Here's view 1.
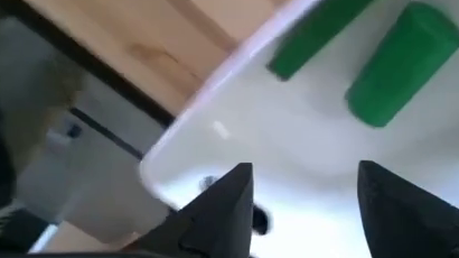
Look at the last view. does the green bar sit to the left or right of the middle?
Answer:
right
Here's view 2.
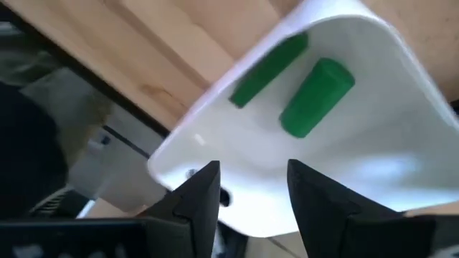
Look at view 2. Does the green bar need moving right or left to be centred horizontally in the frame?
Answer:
left
